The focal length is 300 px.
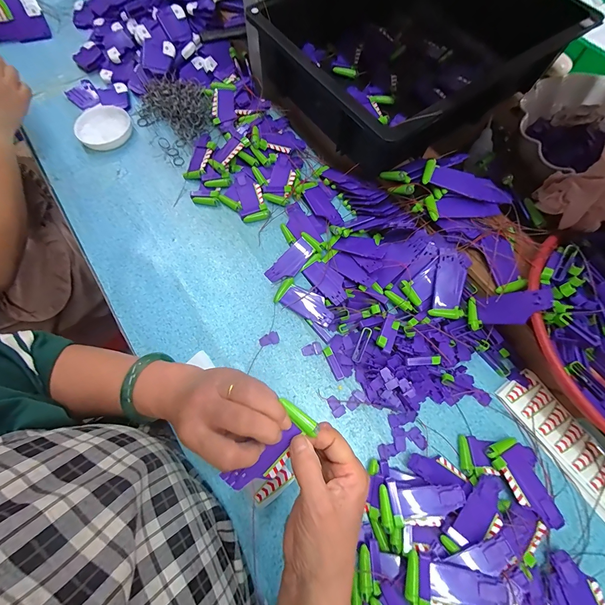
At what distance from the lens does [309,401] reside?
0.391m

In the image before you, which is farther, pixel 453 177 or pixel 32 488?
pixel 453 177

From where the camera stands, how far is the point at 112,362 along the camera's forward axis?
348 millimetres

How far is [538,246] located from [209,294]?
1.431ft

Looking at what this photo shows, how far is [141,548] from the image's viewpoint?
0.705 feet

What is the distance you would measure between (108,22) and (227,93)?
1.107 feet

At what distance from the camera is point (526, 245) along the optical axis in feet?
1.249

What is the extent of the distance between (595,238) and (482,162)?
0.167 metres

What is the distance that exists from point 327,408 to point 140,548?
229 mm

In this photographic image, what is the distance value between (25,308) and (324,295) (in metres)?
0.616

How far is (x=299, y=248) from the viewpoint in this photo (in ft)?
1.497

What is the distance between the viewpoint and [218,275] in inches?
17.83

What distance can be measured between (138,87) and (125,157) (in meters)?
0.151

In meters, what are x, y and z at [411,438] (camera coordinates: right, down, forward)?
(0.136, 0.169, 0.378)

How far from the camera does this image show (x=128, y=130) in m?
0.542

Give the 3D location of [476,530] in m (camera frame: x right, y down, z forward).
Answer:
(0.179, 0.235, 0.313)

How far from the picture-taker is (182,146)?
53.4 centimetres

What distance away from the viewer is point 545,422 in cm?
37.7

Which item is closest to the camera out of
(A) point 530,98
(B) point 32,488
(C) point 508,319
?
(B) point 32,488

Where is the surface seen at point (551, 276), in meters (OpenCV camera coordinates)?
(0.301, -0.031, 0.366)

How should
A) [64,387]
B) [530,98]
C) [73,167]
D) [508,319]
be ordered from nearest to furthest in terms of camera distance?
1. [64,387]
2. [508,319]
3. [530,98]
4. [73,167]

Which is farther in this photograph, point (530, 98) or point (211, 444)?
point (530, 98)

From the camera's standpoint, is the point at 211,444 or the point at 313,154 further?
the point at 313,154
